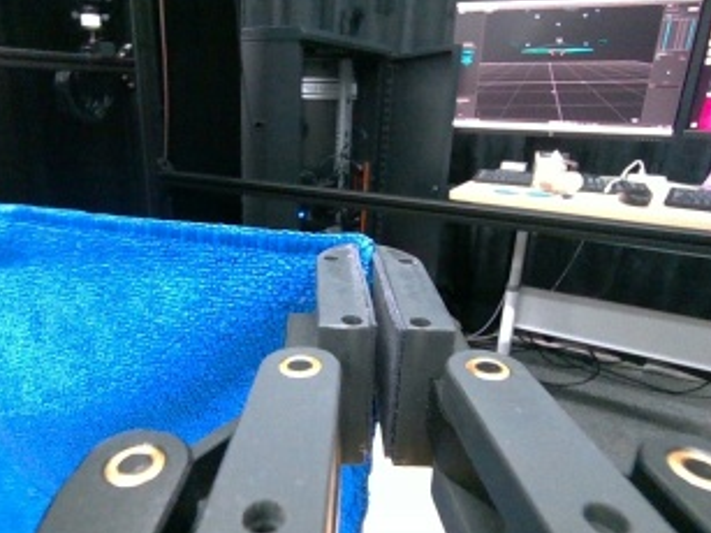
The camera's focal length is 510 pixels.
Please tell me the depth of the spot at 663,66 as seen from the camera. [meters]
~1.37 meters

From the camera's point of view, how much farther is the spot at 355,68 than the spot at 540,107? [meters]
~0.55 meters

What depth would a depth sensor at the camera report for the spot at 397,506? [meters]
~0.44 meters

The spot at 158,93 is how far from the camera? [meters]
~1.41 meters

